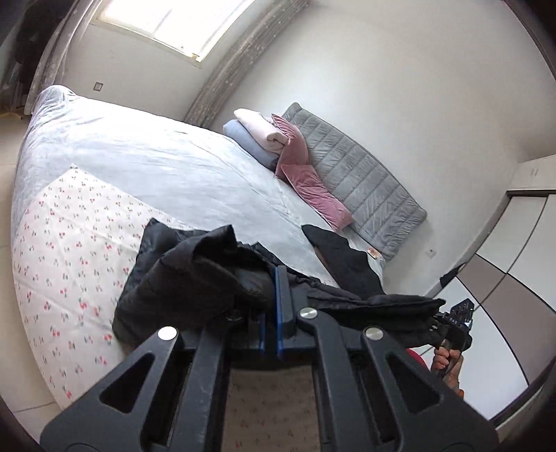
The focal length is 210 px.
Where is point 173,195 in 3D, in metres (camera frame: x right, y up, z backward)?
(-0.290, 0.073, -0.596)

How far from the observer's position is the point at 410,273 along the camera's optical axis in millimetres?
1613

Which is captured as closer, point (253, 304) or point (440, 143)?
point (253, 304)

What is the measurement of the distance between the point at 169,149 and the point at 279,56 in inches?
83.97

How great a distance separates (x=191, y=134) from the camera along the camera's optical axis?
1109 mm

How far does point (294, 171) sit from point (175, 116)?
148.6cm

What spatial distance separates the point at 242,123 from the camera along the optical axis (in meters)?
1.65

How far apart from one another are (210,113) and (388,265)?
2473mm

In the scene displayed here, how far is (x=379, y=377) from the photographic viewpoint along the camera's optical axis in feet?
0.15

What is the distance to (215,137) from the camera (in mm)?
1361

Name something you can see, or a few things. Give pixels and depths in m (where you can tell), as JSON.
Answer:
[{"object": "wardrobe", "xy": [514, 278]}, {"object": "grey quilted headboard", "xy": [361, 174], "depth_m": 1.724}, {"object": "black padded jacket", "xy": [195, 278], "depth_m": 0.085}, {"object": "bed", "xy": [146, 167], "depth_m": 0.604}]

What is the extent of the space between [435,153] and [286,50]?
2008 millimetres

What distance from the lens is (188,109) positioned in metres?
2.06

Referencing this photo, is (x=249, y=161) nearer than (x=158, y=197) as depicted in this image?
No

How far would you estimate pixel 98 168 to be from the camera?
43.8 cm

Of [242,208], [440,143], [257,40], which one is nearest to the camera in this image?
[242,208]

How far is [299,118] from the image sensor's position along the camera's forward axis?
1956mm

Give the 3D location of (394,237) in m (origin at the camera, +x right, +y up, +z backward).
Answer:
(1.058, -0.147, -1.597)
